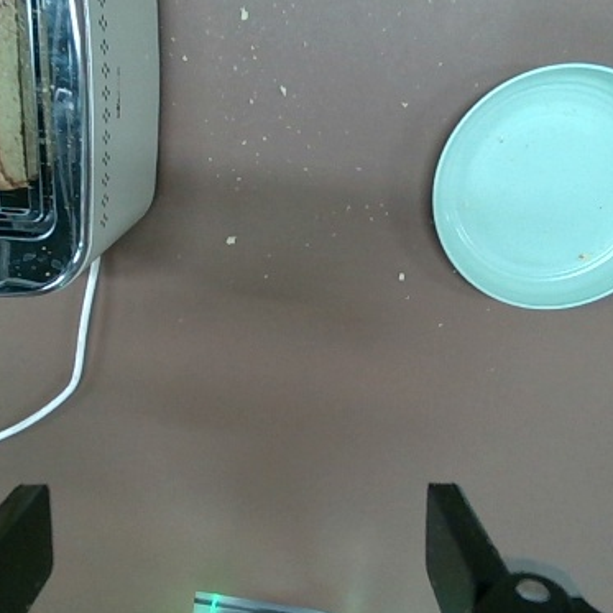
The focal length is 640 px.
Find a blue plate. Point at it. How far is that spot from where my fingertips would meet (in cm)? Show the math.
Where the fingertips would meet: pixel (242, 497), depth ≈ 16.4 cm
Blue plate: pixel (562, 179), depth ≈ 51.7 cm
Forward = object depth − fingertip depth = 51.7 − 16.4 = 35.3 cm
Right of the fingertips ≈ 23.9 cm
Down from the fingertips ≈ -12.5 cm
Distance = √(forward² + right² + down²) = √(35.3² + 23.9² + (-12.5)²) = 44.4 cm
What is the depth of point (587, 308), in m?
0.55
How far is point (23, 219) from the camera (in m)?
0.37
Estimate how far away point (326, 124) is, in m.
0.52
